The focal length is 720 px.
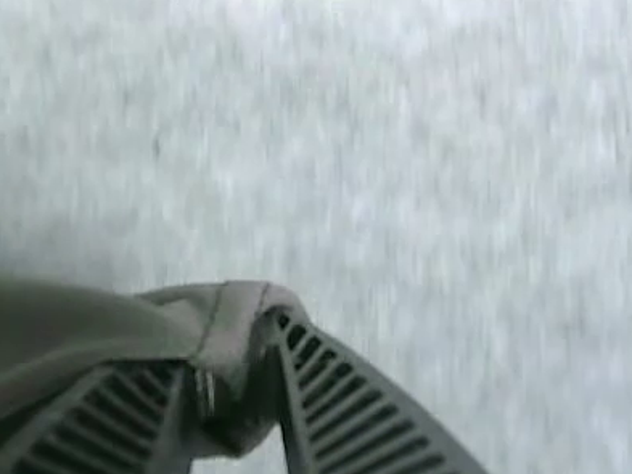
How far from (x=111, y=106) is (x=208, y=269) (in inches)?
3.60

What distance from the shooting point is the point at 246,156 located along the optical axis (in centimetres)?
29.1

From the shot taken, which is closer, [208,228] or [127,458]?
[127,458]

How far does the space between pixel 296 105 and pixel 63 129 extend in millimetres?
98

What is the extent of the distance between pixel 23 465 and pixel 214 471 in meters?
0.16

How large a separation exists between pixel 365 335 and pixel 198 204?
83 millimetres

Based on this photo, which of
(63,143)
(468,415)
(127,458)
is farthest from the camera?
(63,143)

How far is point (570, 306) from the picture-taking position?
0.25 meters

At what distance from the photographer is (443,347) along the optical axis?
0.25m

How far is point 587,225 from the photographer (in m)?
0.27

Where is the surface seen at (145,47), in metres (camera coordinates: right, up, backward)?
(-0.077, 0.085, -0.322)

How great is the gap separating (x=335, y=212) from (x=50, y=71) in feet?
0.48

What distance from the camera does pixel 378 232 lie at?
27.2cm

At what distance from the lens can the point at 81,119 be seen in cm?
30.5

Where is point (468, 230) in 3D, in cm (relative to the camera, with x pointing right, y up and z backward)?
(5.7, 0.2, -27.0)

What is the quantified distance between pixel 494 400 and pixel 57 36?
0.802 ft

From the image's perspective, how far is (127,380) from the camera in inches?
4.09

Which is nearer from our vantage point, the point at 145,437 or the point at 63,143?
the point at 145,437

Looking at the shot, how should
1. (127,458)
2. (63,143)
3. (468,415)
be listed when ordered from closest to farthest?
(127,458) → (468,415) → (63,143)

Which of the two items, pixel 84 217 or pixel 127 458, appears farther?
pixel 84 217

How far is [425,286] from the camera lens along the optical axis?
26.0 cm

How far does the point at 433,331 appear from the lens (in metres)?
0.25

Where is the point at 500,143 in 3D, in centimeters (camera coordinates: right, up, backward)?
(7.4, 3.7, -28.8)
